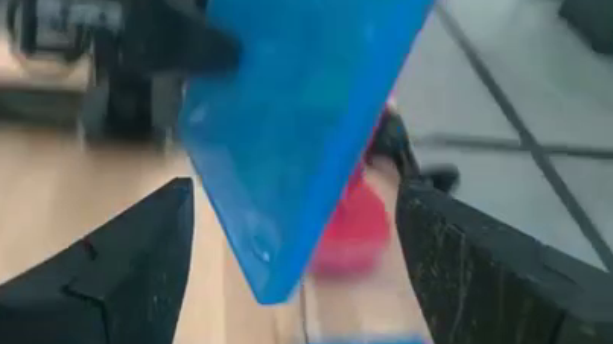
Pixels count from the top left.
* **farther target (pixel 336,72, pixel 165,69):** pixel 165,69
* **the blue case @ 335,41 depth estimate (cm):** 16
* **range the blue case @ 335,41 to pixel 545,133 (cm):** 249
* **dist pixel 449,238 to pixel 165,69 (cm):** 20
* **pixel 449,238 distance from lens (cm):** 9
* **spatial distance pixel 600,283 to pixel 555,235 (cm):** 208
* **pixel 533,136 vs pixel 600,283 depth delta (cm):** 229
